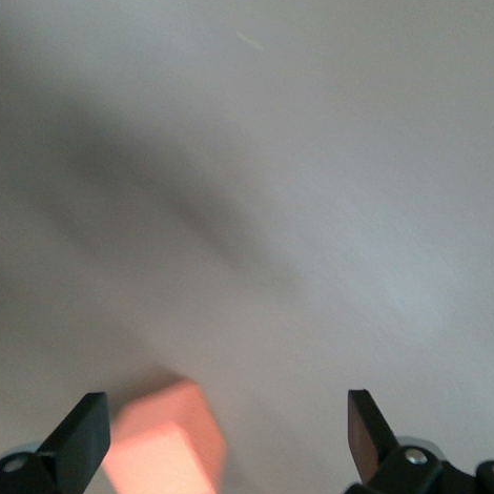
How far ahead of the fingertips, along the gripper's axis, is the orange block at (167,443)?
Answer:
Approx. 3.9 inches
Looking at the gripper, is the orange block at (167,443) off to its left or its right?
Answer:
Left
